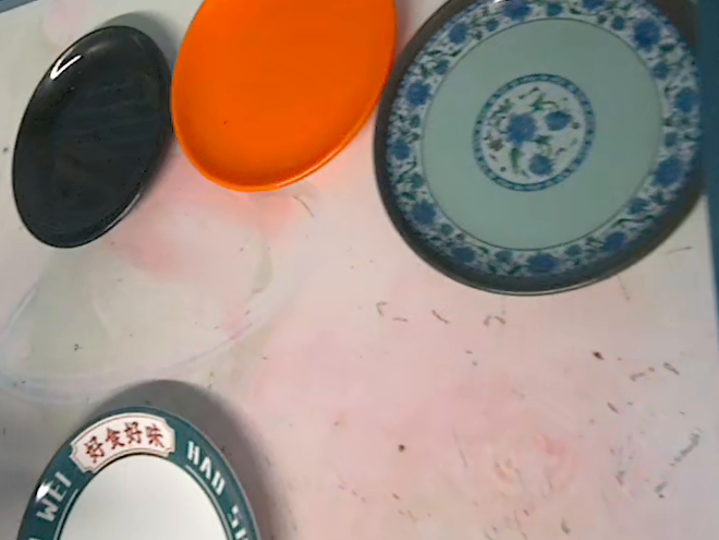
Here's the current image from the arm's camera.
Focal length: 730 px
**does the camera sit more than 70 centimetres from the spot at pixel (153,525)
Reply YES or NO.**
NO

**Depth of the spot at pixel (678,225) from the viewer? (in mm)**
About 313 millimetres from the camera.

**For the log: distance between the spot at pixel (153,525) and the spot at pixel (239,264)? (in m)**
~0.143 metres

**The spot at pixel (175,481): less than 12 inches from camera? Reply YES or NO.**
NO

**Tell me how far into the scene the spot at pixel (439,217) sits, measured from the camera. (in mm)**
367 millimetres or so.

